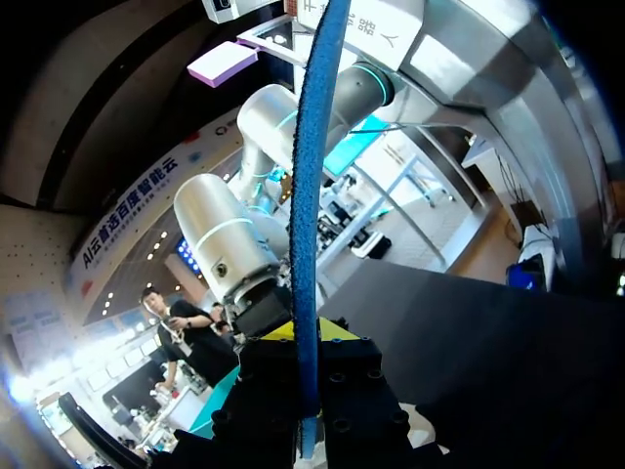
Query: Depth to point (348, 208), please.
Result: roughly 3.36 m
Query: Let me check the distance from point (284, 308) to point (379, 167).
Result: roughly 4.20 m
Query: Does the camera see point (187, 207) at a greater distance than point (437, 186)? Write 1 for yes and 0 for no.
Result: 0
